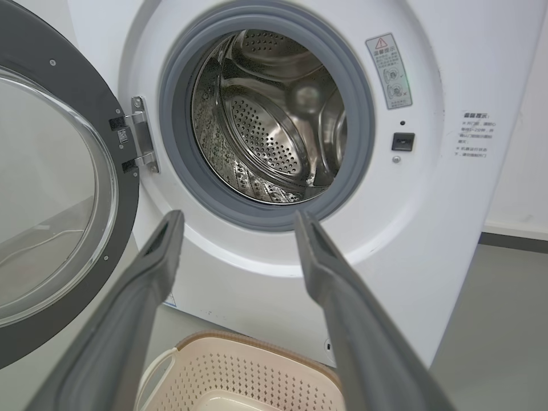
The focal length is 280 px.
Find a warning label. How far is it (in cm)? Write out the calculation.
Pixel: (389, 71)
Edge pixels: (378, 36), (402, 107)
Span in pixels = √((402 − 378)² + (107 − 36)²) = 75 px
Real span ≈ 8.1 cm
Distance from the camera = focal length × real span / span in pixels = 280 × 8.1 / 75 = 30.2 cm
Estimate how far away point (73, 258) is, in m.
0.464
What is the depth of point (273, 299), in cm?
53.7
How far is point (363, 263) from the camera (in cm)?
41.3
